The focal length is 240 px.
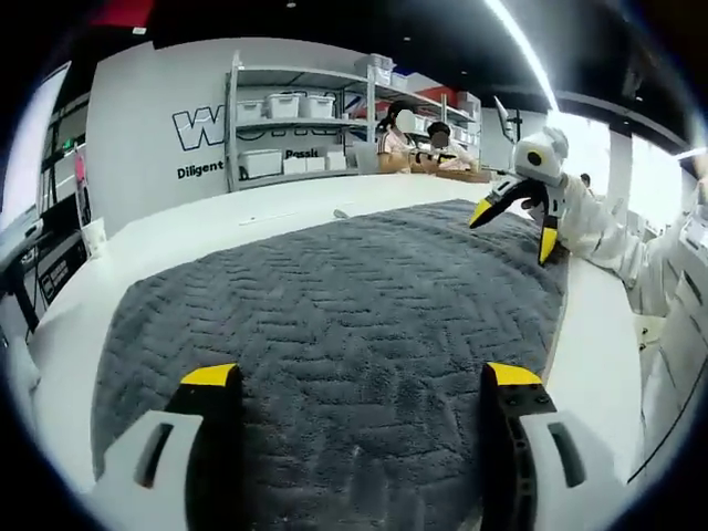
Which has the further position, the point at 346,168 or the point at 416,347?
the point at 346,168

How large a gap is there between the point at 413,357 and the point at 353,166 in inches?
116.12

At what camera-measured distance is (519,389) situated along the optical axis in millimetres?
70

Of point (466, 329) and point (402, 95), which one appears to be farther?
point (402, 95)

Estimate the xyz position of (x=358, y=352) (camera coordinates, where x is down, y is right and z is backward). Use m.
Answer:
(0.051, 0.000, -0.131)

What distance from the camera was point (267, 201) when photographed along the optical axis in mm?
570

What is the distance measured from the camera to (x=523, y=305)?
16.2cm

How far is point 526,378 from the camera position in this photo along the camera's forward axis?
76mm

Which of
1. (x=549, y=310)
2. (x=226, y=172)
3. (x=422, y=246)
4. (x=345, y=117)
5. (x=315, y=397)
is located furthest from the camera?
(x=345, y=117)

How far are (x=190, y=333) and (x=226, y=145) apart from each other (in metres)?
2.618

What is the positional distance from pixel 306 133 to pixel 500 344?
3.014 metres

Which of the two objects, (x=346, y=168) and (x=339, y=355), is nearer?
(x=339, y=355)

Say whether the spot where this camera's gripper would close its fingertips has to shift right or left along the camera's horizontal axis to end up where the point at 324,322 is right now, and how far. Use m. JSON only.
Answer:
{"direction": "left", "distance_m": 0.021}

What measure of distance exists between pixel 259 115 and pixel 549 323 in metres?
2.426

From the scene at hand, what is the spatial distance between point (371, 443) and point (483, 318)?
0.120 meters

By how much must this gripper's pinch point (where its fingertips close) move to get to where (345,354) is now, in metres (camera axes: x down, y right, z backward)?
(0.001, -0.005, -0.005)

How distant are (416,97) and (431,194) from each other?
296.0 centimetres

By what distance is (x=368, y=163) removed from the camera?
65.40 inches

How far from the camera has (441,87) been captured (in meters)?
3.629

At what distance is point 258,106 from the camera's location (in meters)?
1.683

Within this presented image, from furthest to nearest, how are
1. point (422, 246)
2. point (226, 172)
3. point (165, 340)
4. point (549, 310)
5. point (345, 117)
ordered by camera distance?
1. point (345, 117)
2. point (226, 172)
3. point (422, 246)
4. point (549, 310)
5. point (165, 340)

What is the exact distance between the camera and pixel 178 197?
6.082ft

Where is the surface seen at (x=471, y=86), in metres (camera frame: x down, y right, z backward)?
(-3.772, 2.391, -3.435)

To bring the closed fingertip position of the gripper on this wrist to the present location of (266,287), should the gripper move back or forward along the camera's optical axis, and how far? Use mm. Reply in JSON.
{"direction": "forward", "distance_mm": 70}

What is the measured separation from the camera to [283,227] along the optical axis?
0.355m

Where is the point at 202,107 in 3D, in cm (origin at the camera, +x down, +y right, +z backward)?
(-167.1, -165.6, -164.0)

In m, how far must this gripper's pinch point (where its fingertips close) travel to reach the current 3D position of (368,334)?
0.023
